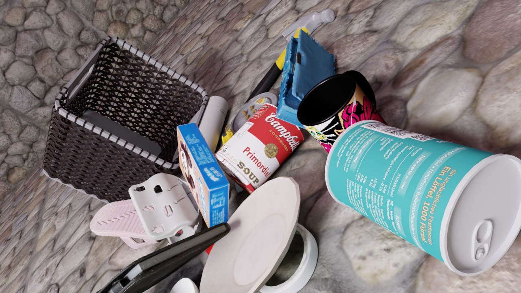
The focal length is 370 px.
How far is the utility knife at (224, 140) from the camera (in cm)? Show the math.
Edges: (227, 124), (237, 192)
Physical size parallel to the image plane ≈ 13.0 cm
Apparent size = √((237 - 227)² + (192 - 124)²) = 69 px
Depth = focal length × physical size / apparent size = 370 × 13.0 / 69 = 69.7 cm
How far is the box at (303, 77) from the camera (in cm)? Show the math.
Edges: (319, 44), (278, 117)
Physical size parallel to the image plane ≈ 13.7 cm
Apparent size = √((319 - 278)² + (117 - 44)²) = 84 px
Depth = focal length × physical size / apparent size = 370 × 13.7 / 84 = 60.3 cm
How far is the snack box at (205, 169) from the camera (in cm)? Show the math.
Edges: (181, 125), (225, 222)
Physical size parallel to the image plane ≈ 16.4 cm
Apparent size = √((225 - 181)² + (222 - 125)²) = 107 px
Depth = focal length × physical size / apparent size = 370 × 16.4 / 107 = 56.7 cm
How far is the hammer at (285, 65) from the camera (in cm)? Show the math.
Edges: (333, 10), (277, 115)
Physical size parallel to the image plane ≈ 26.1 cm
Apparent size = √((333 - 277)² + (115 - 10)²) = 119 px
Depth = focal length × physical size / apparent size = 370 × 26.1 / 119 = 81.2 cm
